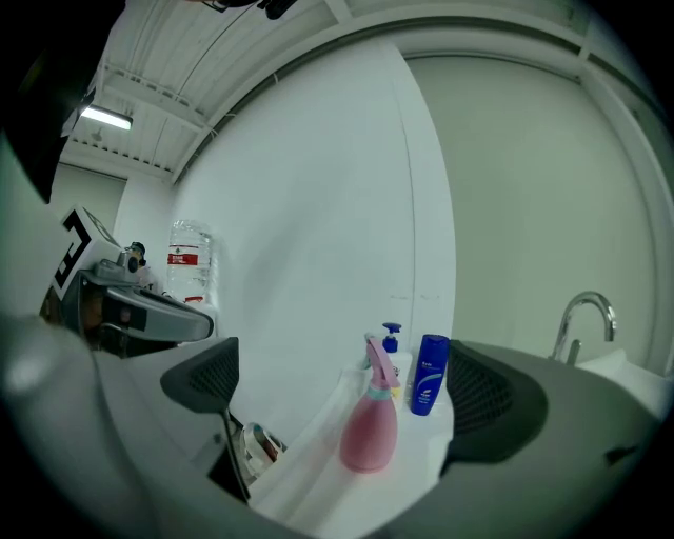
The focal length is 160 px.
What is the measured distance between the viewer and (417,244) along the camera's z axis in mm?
353

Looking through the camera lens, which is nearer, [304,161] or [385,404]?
[385,404]

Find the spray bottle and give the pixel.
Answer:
(369, 427)

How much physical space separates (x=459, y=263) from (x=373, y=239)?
27.1cm

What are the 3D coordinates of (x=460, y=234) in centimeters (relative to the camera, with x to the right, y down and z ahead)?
(38.2, -10.5, 41.3)

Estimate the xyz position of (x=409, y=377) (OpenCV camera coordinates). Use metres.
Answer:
(0.164, 0.247, 0.301)

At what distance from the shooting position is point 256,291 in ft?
1.944

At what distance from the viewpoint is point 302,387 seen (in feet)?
1.494

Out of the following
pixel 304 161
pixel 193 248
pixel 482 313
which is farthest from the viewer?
pixel 193 248

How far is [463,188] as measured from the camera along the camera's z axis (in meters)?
0.416

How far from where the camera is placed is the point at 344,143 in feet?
1.555

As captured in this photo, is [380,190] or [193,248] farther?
[193,248]

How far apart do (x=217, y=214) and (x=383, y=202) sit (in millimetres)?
1035

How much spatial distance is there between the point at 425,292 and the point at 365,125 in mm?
576

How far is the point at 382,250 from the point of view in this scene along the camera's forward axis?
1.282 ft

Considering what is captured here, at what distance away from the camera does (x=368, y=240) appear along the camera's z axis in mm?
410

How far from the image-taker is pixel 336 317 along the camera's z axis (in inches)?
16.85

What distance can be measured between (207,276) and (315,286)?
0.747 m
